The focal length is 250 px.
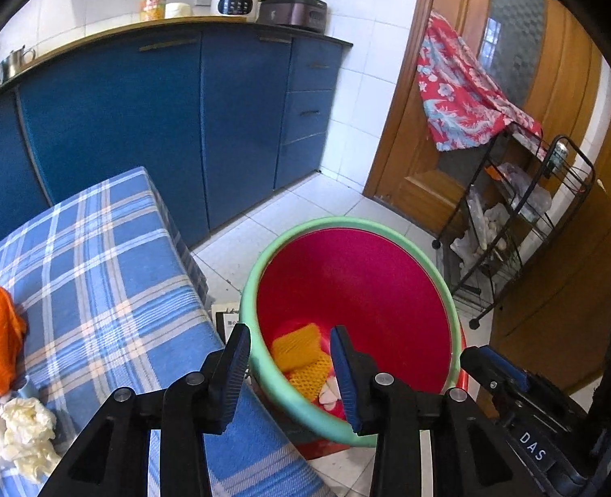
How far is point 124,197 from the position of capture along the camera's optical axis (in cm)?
24.9

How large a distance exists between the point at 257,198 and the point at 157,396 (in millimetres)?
1062

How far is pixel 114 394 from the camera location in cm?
5.4

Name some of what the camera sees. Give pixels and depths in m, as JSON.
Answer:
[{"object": "white scrap", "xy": [331, 393], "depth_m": 0.347}, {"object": "tiled floor", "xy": [258, 228], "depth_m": 1.032}]

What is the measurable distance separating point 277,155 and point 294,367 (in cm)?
88.6

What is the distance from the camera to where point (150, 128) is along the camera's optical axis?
0.49 metres

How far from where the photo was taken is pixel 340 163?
1330 mm

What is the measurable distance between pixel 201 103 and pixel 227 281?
0.59m

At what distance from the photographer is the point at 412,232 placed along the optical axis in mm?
1204

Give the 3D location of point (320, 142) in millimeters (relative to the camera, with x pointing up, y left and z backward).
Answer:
(569, -84, -1255)

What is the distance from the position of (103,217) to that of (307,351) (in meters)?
0.35

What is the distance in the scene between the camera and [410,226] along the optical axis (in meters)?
1.24

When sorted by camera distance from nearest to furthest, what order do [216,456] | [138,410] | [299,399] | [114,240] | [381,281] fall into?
1. [138,410]
2. [216,456]
3. [299,399]
4. [114,240]
5. [381,281]

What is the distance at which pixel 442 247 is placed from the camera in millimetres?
1112

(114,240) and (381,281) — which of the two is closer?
(114,240)

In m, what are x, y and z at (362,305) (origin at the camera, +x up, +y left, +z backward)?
(-0.086, -0.088, -0.371)

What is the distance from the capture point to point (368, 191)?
1314 mm

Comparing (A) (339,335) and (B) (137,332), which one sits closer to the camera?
(A) (339,335)
